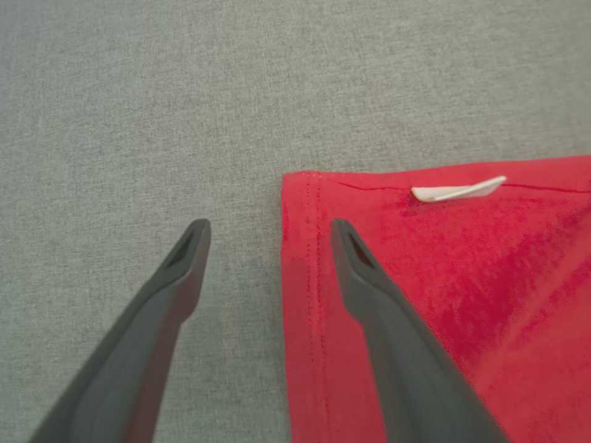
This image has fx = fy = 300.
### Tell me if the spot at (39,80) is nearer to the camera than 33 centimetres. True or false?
True

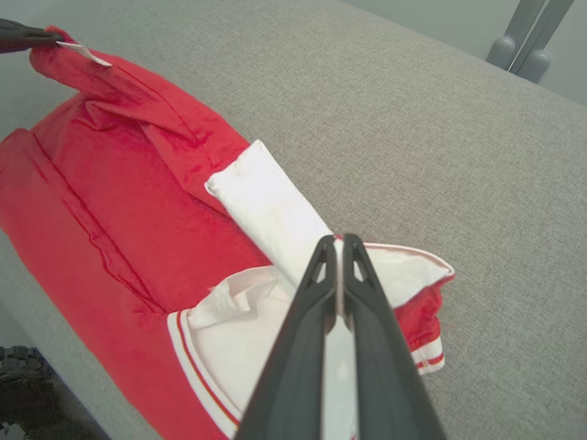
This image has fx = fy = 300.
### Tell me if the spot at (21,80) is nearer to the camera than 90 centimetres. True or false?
True

